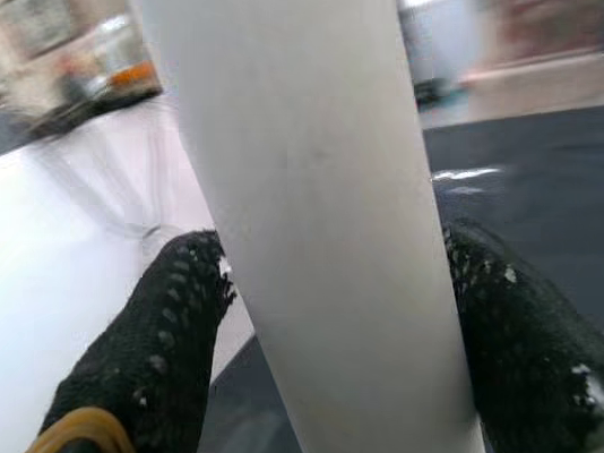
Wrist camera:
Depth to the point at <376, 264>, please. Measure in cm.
About 6.5 cm.

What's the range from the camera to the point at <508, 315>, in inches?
About 2.7 in.

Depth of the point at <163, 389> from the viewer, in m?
About 0.060 m.

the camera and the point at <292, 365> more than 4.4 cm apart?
Yep.

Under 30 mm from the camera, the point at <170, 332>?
Nope.

